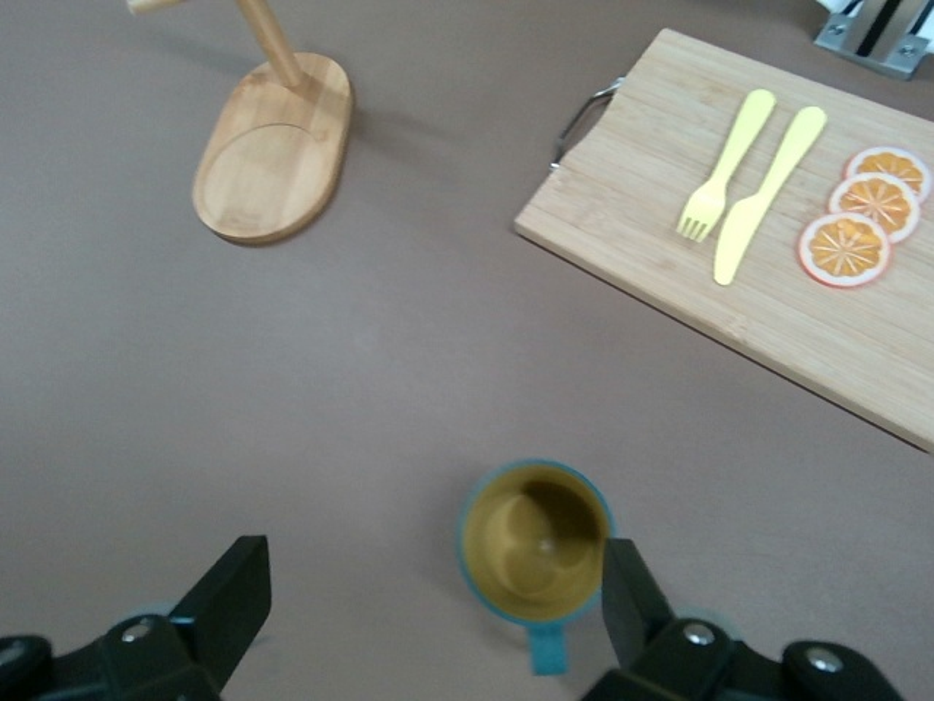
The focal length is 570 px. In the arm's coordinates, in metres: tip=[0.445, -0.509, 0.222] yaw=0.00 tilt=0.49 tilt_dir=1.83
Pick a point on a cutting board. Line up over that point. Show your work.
Cutting board: pixel (857, 346)
Where the gripper would land: (492, 577)
Gap right in the picture ≈ 0.245 m
Gap up in the picture ≈ 0.142 m
Picture right, in the arm's axes = (cos(yaw), sin(yaw)) = (cos(0.00), sin(0.00)) = (1.000, 0.000)
Picture up, in the arm's axes = (-sin(yaw), cos(yaw)) = (0.000, 1.000)
Move = gap right × picture right + gap up × picture up = 0.245 × (1.000, 0.000) + 0.142 × (0.000, 1.000) = (0.245, 0.142) m
New position = tip + move = (0.445, -0.509) + (0.245, 0.142) = (0.690, -0.367) m
Distance to move = √(0.245² + 0.142²) = 0.283 m
Lined up to begin with (within 0.02 m)? 0.283 ≥ 0.02, so no
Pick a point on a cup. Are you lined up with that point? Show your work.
Cup: pixel (536, 522)
Where the gripper would land: (492, 577)
Gap right in the picture ≈ 0.024 m
Gap up in the picture ≈ 0.030 m
Picture right, in the arm's axes = (cos(yaw), sin(yaw)) = (cos(0.00), sin(0.00)) = (1.000, 0.000)
Picture up, in the arm's axes = (-sin(yaw), cos(yaw)) = (0.000, 1.000)
Move = gap right × picture right + gap up × picture up = 0.024 × (1.000, 0.000) + 0.030 × (0.000, 1.000) = (0.024, 0.030) m
New position = tip + move = (0.445, -0.509) + (0.024, 0.030) = (0.469, -0.479) m
Distance to move = √(0.024² + 0.030²) = 0.038 m
Lined up (within 0.02 m)? 0.038 ≥ 0.02, so no
